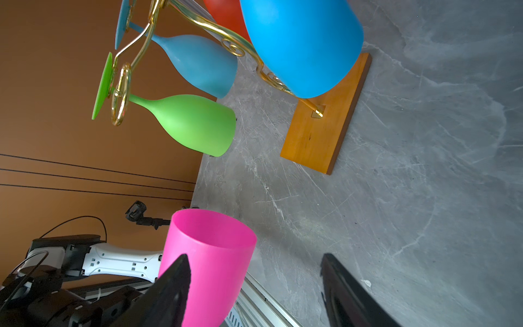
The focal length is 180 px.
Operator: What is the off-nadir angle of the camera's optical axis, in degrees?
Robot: 47
